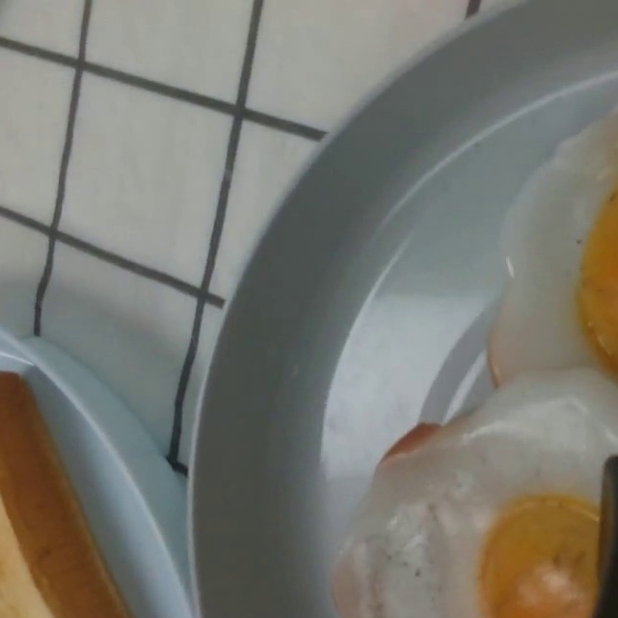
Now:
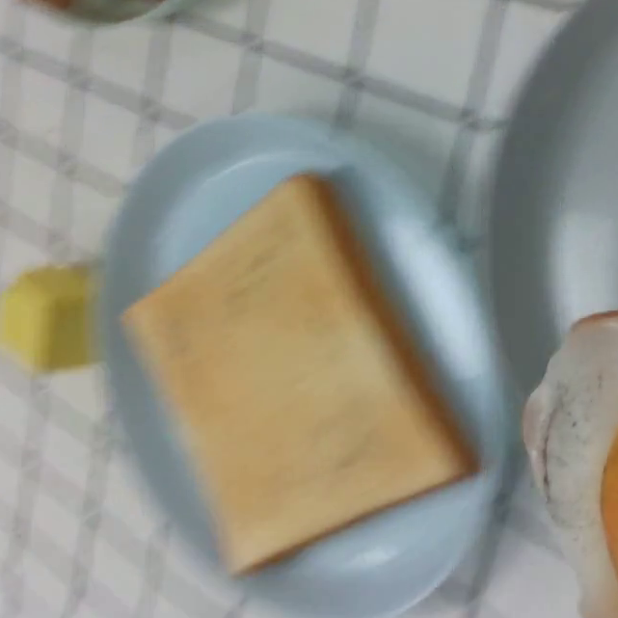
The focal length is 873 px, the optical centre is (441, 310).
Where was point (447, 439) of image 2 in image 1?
out of view
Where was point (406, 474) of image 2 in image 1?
out of view
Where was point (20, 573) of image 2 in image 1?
out of view
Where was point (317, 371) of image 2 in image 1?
out of view
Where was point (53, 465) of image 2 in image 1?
out of view
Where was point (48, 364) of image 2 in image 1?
out of view
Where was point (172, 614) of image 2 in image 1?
out of view
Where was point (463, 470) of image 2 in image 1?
out of view
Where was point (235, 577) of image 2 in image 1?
out of view
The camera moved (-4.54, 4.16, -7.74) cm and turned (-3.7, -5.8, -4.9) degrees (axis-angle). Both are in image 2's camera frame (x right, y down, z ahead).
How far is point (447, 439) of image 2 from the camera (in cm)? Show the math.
Same point in image 1: out of view, so can't triangulate
Depth ≈ 27.5 cm
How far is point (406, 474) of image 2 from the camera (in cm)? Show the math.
Same point in image 1: out of view, so can't triangulate
Depth ≈ 28.0 cm
